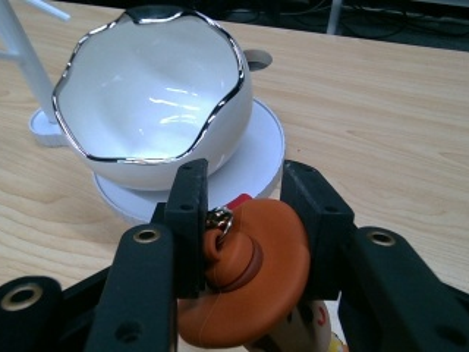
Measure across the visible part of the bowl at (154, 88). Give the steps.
Actual span ≈ 13.6 cm
Opposite edges: (72, 55), (239, 139)
Apparent span = √((239 − 72)² + (139 − 55)²) = 187 px
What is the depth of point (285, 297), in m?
0.068
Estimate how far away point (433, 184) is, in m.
0.247
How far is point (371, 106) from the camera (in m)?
0.310
